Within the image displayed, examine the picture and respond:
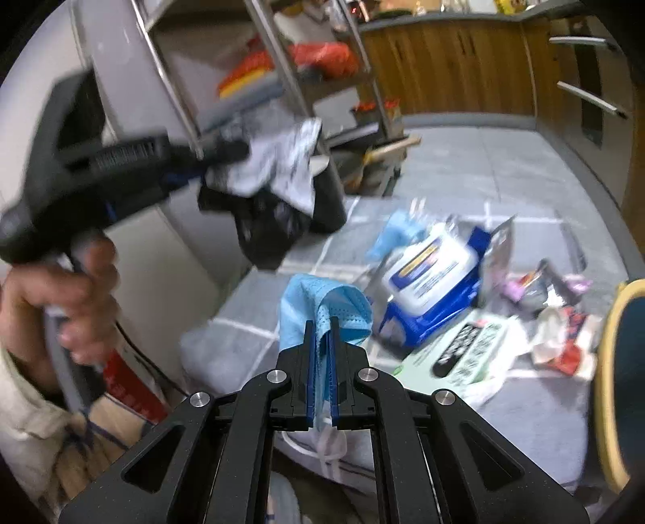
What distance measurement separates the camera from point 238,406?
0.063m

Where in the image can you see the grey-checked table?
[524, 411]

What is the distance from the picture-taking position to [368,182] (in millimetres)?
764

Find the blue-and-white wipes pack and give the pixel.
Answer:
(431, 278)

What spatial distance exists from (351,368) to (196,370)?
1.031ft

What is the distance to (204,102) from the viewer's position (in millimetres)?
566

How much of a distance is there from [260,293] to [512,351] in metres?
0.341

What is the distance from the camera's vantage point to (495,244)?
0.192 metres

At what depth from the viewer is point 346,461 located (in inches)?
6.88

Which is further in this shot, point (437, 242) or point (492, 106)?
point (492, 106)

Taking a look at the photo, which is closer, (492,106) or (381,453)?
(381,453)

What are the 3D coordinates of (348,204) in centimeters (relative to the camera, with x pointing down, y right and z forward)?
(-12.0, 4.9, 47.4)

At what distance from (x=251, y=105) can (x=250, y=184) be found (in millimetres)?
396

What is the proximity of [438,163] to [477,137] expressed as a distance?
1.483 feet

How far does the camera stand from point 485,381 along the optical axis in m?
0.160

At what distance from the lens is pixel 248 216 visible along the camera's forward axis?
179 mm

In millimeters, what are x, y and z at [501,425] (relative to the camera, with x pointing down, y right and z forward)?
(138, 155, 140)

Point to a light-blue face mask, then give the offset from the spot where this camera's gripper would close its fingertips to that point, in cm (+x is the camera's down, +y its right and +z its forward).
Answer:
(323, 306), offset (-1.6, -0.1, -0.7)

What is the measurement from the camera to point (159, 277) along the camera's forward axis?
522mm

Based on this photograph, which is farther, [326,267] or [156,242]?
[156,242]
